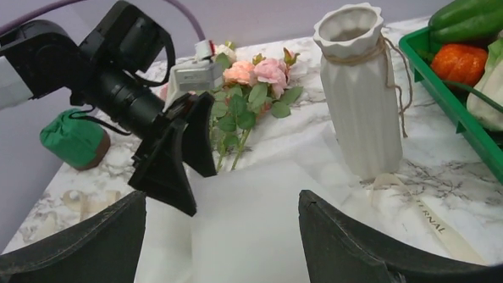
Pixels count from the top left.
Operator: With pixel columns counted from the left edge, is the centre column minus the vase's column negative or positive?
Robot: negative
Operator: Which half of a mirrored copy of this photo contains the vase, left or right?
Robot: left
